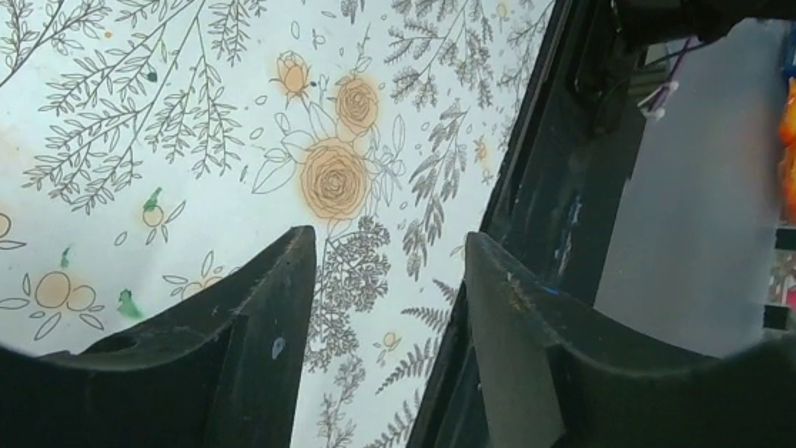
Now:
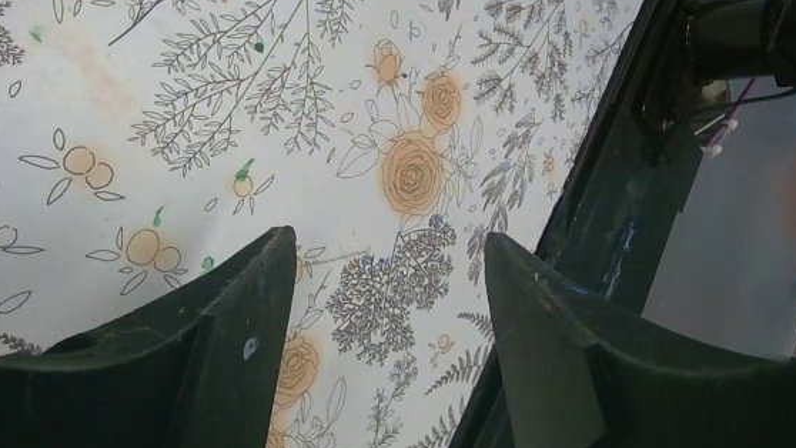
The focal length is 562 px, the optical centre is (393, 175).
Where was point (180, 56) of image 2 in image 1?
[68, 97]
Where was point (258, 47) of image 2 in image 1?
[152, 77]
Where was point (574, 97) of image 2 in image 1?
[500, 81]
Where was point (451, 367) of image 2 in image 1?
[400, 363]
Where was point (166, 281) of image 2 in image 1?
[82, 320]
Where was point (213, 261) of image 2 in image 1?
[133, 292]
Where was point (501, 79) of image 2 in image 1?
[418, 73]
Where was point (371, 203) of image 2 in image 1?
[293, 214]
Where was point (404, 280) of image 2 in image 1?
[339, 285]
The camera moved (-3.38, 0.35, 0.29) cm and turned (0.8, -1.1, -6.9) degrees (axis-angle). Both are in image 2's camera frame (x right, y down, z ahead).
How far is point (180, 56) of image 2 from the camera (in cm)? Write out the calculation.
Match in image 1: (68, 97)
Lens distortion: small
Corrected for the turn = (68, 97) rotated by (-0.8, 1.1, 6.9) degrees = (94, 68)
Disparity in x = 94 - 180 = -86 px
Pixels from centre = 94 - 393 = -299 px
Depth = (focal length * move right - pixels from centre * move ahead) / disparity = (562 * (-3.38) - (-299) * 0.29) / (-86) = (-1899.56 - (-86.71)) / (-86) = -1812.85 / (-86) = 21.1 cm
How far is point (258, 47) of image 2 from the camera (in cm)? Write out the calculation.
Match in image 1: (152, 77)
Lens distortion: small
Corrected for the turn = (152, 77) rotated by (-0.8, 1.1, 6.9) degrees = (178, 59)
Disparity in x = 178 - 258 = -80 px
Pixels from centre = 178 - 393 = -215 px
Depth = (focal length * move right - pixels from centre * move ahead) / disparity = (562 * (-3.38) - (-215) * 0.29) / (-80) = (-1899.56 - (-62.35)) / (-80) = -1837.21 / (-80) = 23.0 cm
